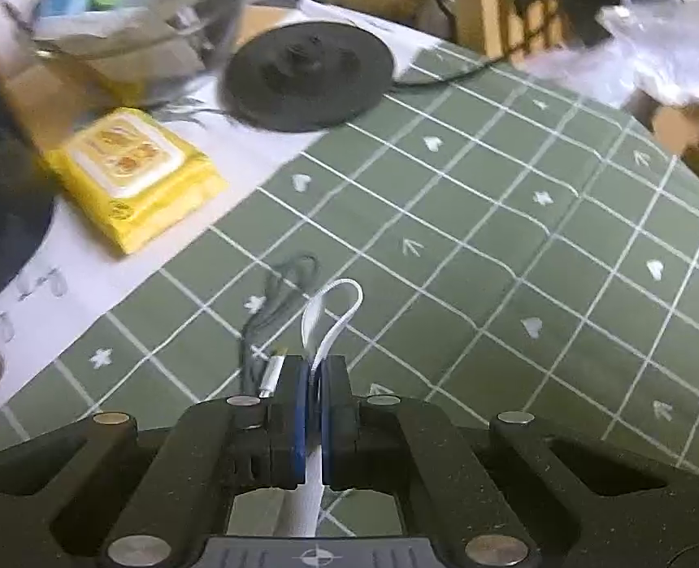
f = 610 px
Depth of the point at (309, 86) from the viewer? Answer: 484 mm
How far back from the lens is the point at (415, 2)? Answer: 1070 mm
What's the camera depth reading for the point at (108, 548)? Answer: 60 mm
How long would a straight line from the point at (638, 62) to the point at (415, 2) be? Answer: 643 mm
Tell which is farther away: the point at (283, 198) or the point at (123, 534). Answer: the point at (283, 198)
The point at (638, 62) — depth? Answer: 537 mm
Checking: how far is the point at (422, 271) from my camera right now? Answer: 393 mm
